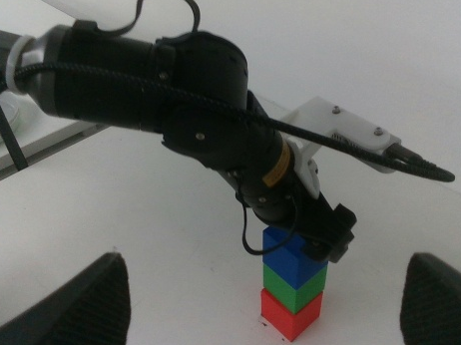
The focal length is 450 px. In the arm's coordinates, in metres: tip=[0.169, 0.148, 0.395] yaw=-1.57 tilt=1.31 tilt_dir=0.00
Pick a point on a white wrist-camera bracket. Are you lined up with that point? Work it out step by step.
White wrist-camera bracket: pixel (346, 129)
Spot straight below the gripper: below the image
Offset right in the image ≈ 0.079 m
Offset up in the image ≈ 0.243 m
Image right, in the arm's axes = (cos(yaw), sin(yaw)) = (cos(-1.57), sin(-1.57)) = (0.001, -1.000)
Image up, in the arm's axes = (-sin(yaw), cos(yaw)) = (1.000, 0.001)
Move = offset right · image right + offset up · image up = 0.079 · (0.001, -1.000) + 0.243 · (1.000, 0.001) = (0.243, -0.079) m
Target = tip + move = (0.169, 0.148) + (0.243, -0.079) = (0.412, 0.069) m
Length of the move = √(0.243² + (-0.079)²) = 0.256 m
Lined up (within 0.02 m)? 0.256 ≥ 0.02, so no
